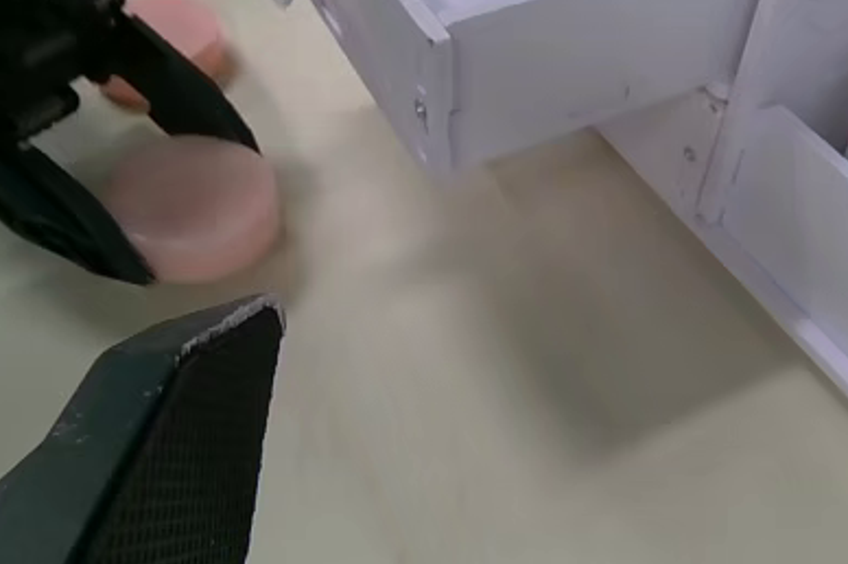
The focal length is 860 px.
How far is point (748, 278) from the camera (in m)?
0.272
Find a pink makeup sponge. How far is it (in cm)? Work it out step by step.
Pixel: (193, 200)
Edge pixels: (138, 248), (262, 157)
Apparent size = √((262 - 138)² + (248 - 157)²) = 154 px
Real size ≈ 5.1 cm
Distance from the camera = focal length · real size / apparent size = 860 · 5.1 / 154 = 28.5 cm
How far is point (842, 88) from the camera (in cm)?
25.5
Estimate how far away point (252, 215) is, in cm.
27.7
